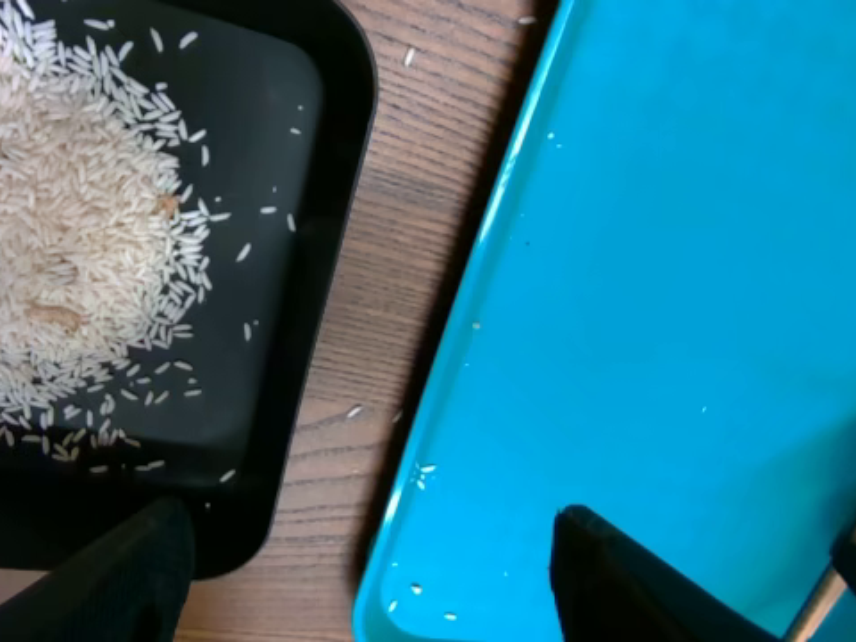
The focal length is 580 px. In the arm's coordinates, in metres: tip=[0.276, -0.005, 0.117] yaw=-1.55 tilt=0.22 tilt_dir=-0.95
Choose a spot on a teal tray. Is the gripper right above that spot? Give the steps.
Teal tray: at (687, 371)
Spot straight below the gripper: (318, 334)
Error right in the image: about 0.162 m
Error up in the image: about -0.038 m
Image right, in the arm's axes = (cos(yaw), sin(yaw)) = (cos(-1.55), sin(-1.55)) = (0.021, -1.000)
Image up, in the arm's axes = (-sin(yaw), cos(yaw)) = (1.000, 0.021)
Move = error right * image right + error up * image up = 0.162 * (0.021, -1.000) + (-0.038) * (1.000, 0.021) = (-0.035, -0.163) m
Target = tip + move = (0.276, -0.005) + (-0.035, -0.163) = (0.241, -0.168) m
Distance to move = sqrt((-0.035)^2 + (-0.163)^2) = 0.167 m
Lined up (within 0.02 m)? 0.167 >= 0.02, so no
